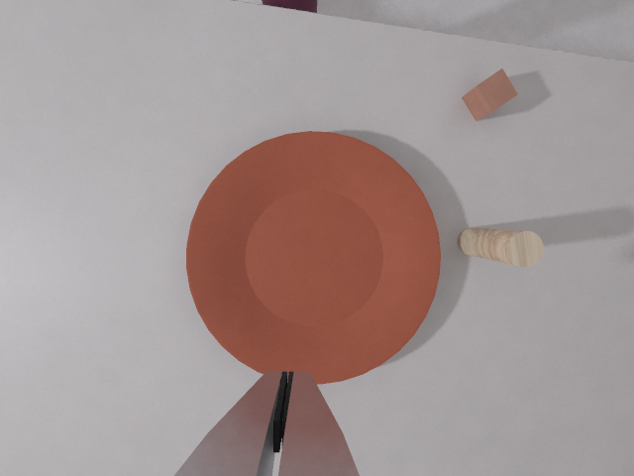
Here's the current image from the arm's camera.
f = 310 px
Of the plate at pixel x=313, y=256 and the cylinder at pixel x=501, y=245, the one farther from the camera is the plate.
Of the block at pixel x=489, y=95 and the spot at x=361, y=412, the one farther from the camera is the spot at x=361, y=412.
Of the spot at x=508, y=29 and the spot at x=385, y=197, the one farther from the camera is the spot at x=508, y=29.
The distance between the lens and the spot at x=292, y=184 is 297 mm.
The distance from the camera to the spot at x=155, y=173 is 298 mm.
The Euclidean distance from the cylinder at pixel x=501, y=245 to the block at pixel x=489, y=95 measures 140 mm.
Measured in 3D, the distance from the plate at pixel x=313, y=256 to the spot at x=385, y=197 is 91 mm.
Between the spot at x=155, y=173 and the spot at x=361, y=412, the distance is 321 mm.
